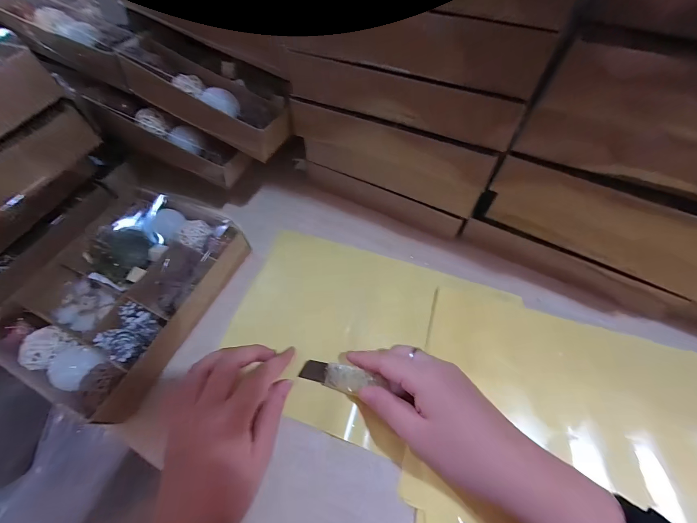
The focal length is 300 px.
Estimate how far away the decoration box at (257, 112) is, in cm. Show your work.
Edge pixels: (115, 49), (290, 136)
Physical span across the line of sight ≈ 20.0 cm
Span in the image = √((290 - 115)² + (136 - 49)²) = 195 px
Depth = focal length × physical span / span in the image = 300 × 20.0 / 195 = 30.8 cm
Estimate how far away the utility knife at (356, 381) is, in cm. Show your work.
Edge pixels: (304, 363), (414, 403)
Physical span across the line of sight ≈ 10.3 cm
Span in the image = √((414 - 304)² + (403 - 363)²) = 117 px
Depth = focal length × physical span / span in the image = 300 × 10.3 / 117 = 26.4 cm
